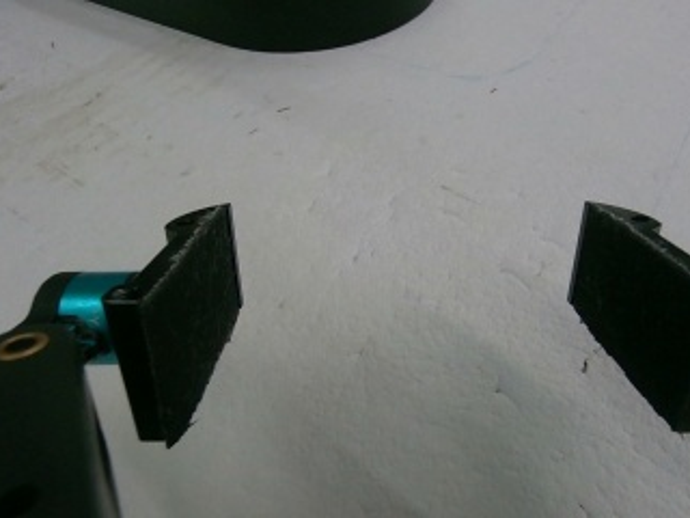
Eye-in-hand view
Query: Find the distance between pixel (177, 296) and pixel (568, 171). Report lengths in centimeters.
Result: around 14.4 cm
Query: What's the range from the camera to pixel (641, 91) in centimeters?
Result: around 19.1 cm
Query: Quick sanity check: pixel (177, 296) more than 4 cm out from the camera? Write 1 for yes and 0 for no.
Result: 1
